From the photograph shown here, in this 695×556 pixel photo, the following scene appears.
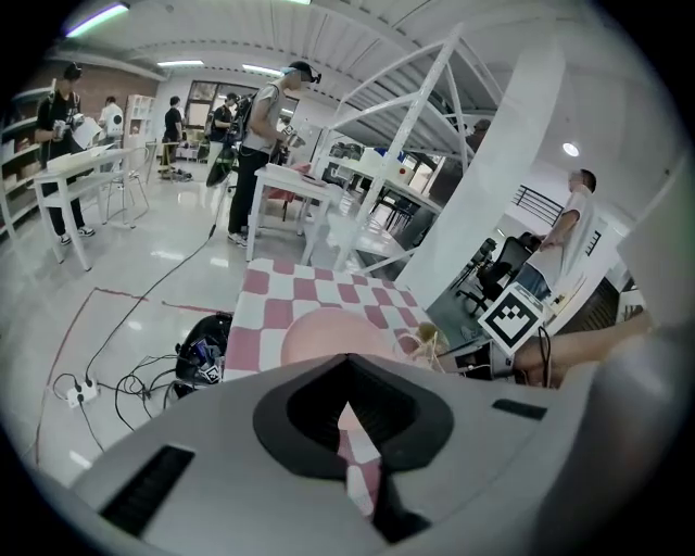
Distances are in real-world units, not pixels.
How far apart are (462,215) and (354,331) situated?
0.829 m

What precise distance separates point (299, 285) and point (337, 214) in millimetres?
962

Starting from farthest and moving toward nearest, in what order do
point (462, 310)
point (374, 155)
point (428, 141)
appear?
point (462, 310) > point (428, 141) > point (374, 155)

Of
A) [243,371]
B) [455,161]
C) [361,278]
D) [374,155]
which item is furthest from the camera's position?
[455,161]

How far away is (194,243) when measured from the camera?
3.957ft

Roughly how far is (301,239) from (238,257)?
0.861 m

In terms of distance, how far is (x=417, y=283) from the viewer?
0.964m

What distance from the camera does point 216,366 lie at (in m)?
0.565

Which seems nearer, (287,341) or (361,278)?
(287,341)

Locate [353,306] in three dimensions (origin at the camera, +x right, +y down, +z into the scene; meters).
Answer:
(0.029, 0.093, 0.466)

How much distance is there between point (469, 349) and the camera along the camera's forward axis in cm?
19.6

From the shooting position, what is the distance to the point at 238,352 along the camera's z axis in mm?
244

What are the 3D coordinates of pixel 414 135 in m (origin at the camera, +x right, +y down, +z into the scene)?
(0.530, -1.043, 0.946)

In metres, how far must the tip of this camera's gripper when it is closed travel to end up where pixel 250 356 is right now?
0.241

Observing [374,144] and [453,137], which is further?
[374,144]

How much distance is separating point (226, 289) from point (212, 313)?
0.741ft

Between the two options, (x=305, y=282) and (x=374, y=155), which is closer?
(x=305, y=282)

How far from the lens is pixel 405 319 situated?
51.1cm

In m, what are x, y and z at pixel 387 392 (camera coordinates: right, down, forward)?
(0.020, 0.054, 0.064)

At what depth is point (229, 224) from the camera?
52.83 inches

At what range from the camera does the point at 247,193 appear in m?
1.198

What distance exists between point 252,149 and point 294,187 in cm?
49.5

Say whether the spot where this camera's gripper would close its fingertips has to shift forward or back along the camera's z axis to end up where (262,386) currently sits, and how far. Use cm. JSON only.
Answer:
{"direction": "back", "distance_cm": 4.9}

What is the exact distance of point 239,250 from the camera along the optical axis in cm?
140.6

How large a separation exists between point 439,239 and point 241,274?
1.436 metres

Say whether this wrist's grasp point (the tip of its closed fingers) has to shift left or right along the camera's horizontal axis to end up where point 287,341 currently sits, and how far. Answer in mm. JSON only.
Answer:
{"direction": "left", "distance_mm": 110}

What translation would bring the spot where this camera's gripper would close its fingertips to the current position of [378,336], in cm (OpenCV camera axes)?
(7.6, 9.5, 26.5)
